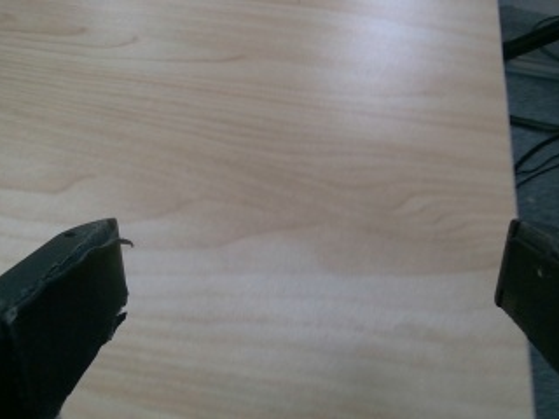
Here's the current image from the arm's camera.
Distance of pixel (x=465, y=308) from the lens, in centimetres? Round it. -> 15 cm
If I drew a straight line from pixel (x=212, y=329) to pixel (x=491, y=27), how long would it be, in centimetres? Round it. -> 25 cm
Which one's nearer, pixel (x=491, y=27) or pixel (x=182, y=152)? -> Pixel (x=182, y=152)
Estimate depth: pixel (x=385, y=283). Measure in centimetres. Round it. -> 16 cm
Am I right that pixel (x=462, y=41) is closer to the camera than pixel (x=212, y=329), or not? Answer yes or no. -> No
